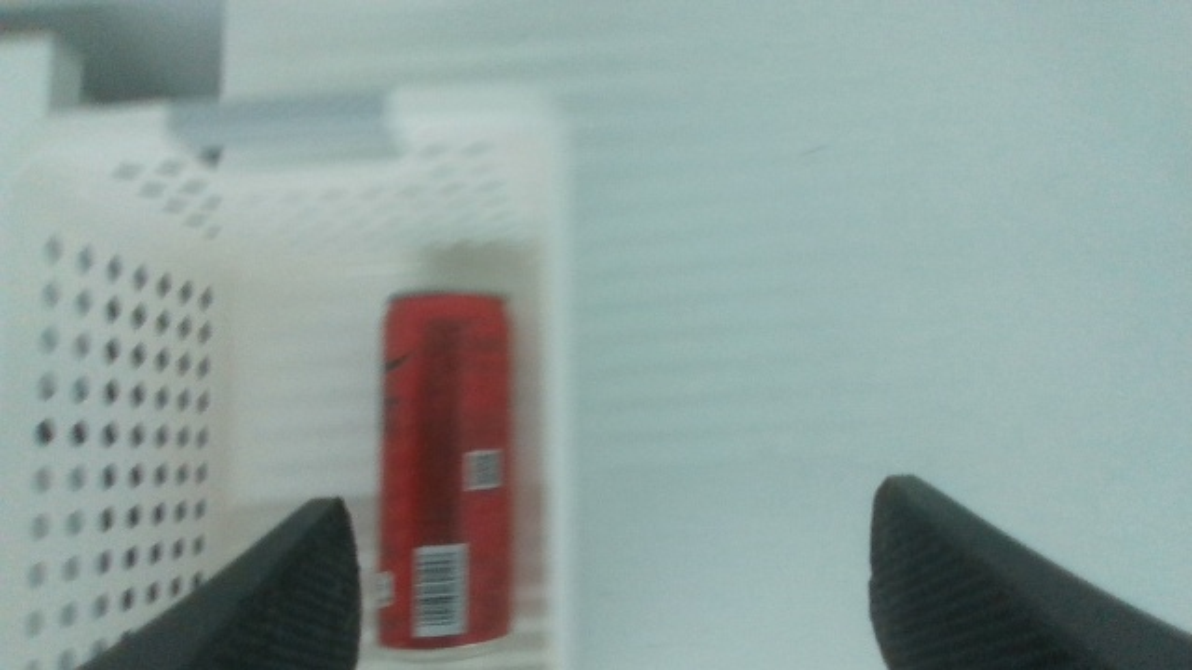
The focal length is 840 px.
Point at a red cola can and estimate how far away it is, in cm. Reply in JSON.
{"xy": [449, 492], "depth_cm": 30.7}
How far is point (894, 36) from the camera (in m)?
0.432
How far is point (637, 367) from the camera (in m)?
0.409
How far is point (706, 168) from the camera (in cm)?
42.7
